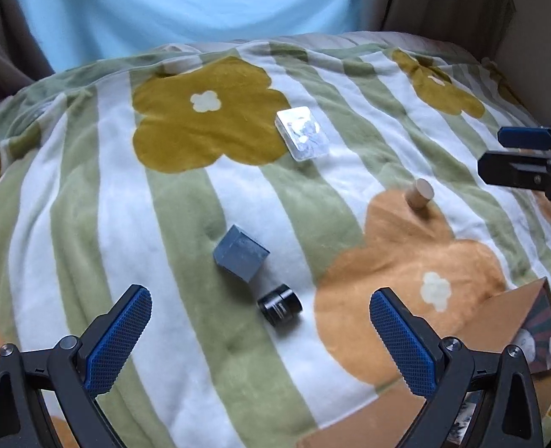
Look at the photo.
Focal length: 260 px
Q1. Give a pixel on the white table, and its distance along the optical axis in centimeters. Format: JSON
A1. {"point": null, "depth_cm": null}

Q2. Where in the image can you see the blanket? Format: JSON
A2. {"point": [113, 218]}

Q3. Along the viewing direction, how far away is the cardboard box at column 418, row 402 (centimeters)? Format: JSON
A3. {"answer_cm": 20.4}

